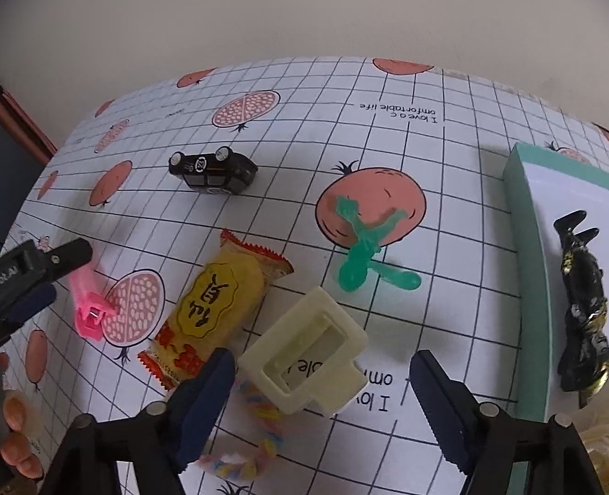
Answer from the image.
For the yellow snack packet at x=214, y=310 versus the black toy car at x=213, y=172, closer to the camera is the yellow snack packet.
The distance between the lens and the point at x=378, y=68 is 25.3 centimeters.
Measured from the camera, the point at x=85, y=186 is 28.7 centimeters away.
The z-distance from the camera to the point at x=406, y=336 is 13.1 centimeters.
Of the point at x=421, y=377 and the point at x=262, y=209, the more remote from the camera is the point at x=262, y=209.
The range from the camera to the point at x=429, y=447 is 10.0 centimeters.
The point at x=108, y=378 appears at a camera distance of 15.3 centimeters.
